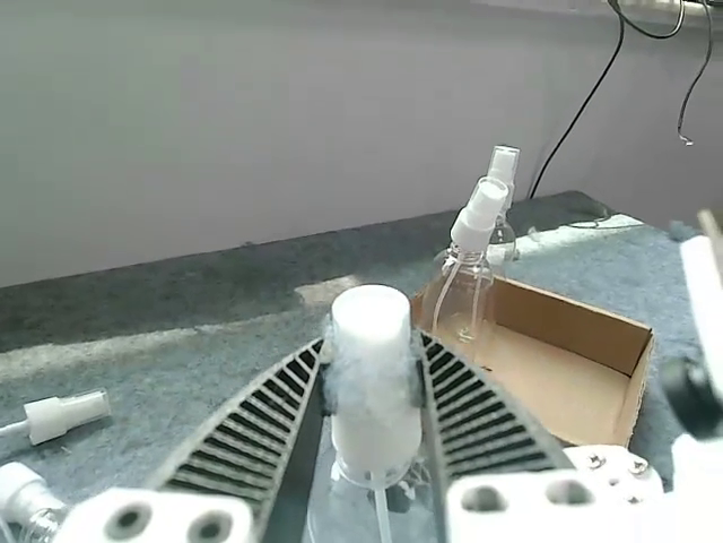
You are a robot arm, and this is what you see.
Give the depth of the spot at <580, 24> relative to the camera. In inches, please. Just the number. 24.0
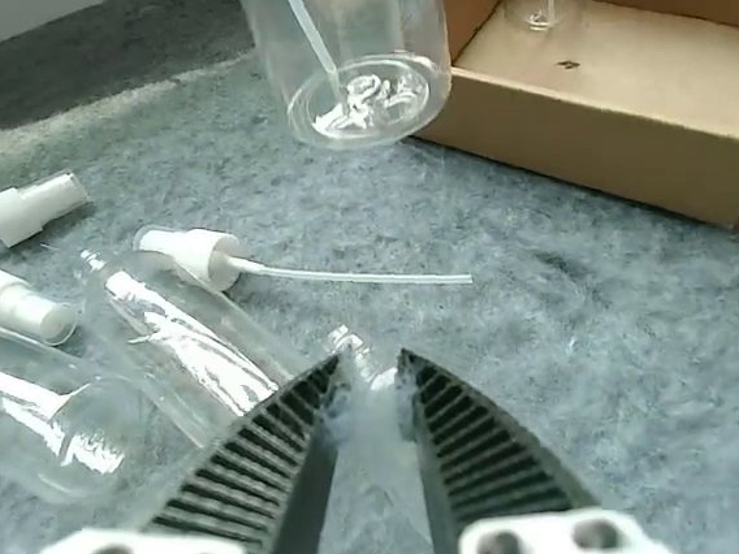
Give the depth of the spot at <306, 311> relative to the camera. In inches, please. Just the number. 9.0
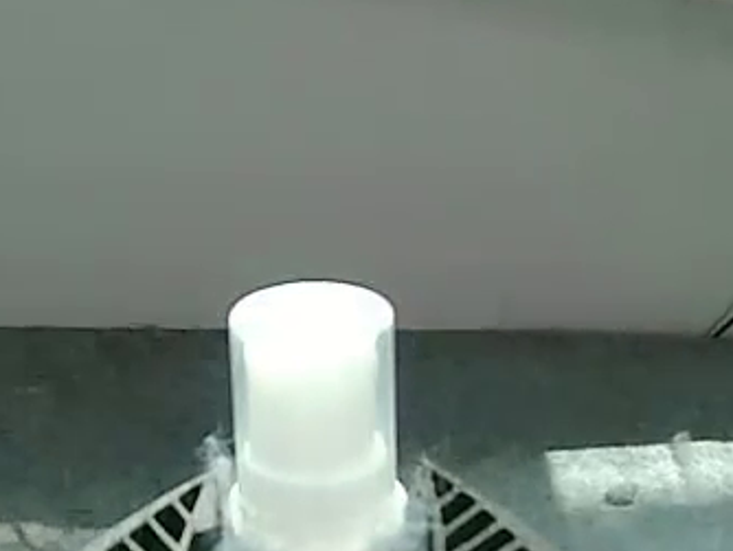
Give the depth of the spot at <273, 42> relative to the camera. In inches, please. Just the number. 17.2
